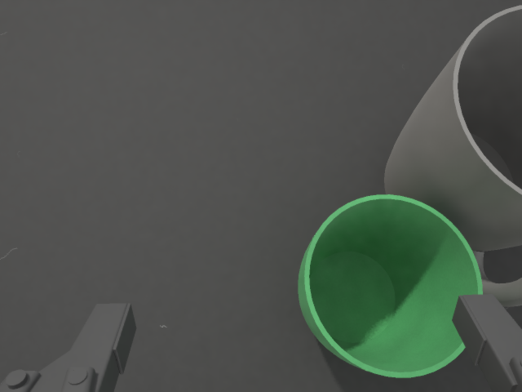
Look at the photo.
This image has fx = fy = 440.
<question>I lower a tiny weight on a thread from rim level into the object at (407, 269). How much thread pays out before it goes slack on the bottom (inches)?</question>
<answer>Around 2.7 in</answer>
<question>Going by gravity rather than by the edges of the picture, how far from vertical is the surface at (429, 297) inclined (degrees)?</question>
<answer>Around 9 degrees</answer>
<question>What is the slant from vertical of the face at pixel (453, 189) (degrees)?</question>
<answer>Around 1 degree</answer>
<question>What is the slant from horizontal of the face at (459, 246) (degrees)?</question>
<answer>Around 88 degrees</answer>
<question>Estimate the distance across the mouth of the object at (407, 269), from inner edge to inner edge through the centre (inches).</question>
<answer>Around 2.7 in</answer>
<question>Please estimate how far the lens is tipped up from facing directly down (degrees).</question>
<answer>Around 18 degrees</answer>
